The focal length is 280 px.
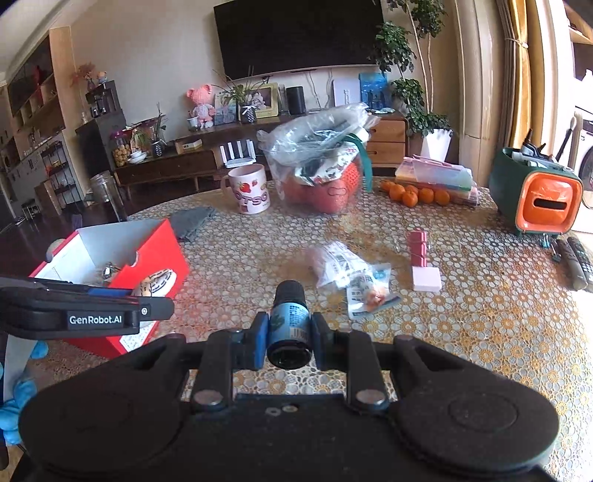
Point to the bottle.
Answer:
(289, 326)

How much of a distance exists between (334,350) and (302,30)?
6.805 ft

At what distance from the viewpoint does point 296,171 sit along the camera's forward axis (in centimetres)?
53.7

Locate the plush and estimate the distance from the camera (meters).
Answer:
(201, 106), 1.949 meters

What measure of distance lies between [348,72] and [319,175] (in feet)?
5.44

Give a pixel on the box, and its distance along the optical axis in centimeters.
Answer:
[162, 256], 39.2 centimeters

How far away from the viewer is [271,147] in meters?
0.52

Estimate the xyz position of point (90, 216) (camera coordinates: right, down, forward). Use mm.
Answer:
(-2034, -374, 2258)

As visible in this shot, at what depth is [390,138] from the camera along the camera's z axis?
5.091 feet

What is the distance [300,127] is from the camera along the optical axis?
0.51 meters

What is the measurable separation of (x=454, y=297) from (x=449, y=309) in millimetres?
26

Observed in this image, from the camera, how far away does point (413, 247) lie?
0.39m

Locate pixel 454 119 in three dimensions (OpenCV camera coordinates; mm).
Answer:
(1117, -909, 1484)

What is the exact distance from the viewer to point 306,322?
129mm

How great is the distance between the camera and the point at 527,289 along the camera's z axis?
12.19 inches

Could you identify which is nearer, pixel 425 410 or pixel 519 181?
pixel 425 410

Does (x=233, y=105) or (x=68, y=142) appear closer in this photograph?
(x=233, y=105)

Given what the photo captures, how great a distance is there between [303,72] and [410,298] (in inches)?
76.79

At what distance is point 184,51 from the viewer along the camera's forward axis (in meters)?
1.72

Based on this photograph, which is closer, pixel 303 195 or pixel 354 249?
pixel 354 249
